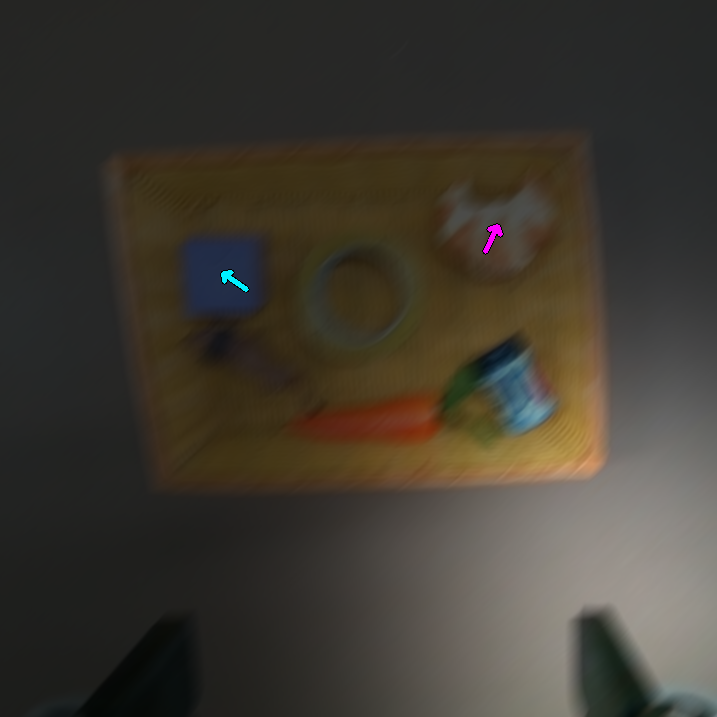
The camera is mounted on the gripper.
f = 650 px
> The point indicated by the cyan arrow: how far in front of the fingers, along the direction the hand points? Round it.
15 inches
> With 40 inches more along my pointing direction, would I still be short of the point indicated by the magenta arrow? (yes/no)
no
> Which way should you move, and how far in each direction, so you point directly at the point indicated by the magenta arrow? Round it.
right: 3 inches, up: 6 inches
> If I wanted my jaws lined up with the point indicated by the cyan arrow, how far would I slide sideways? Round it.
left: 6 inches
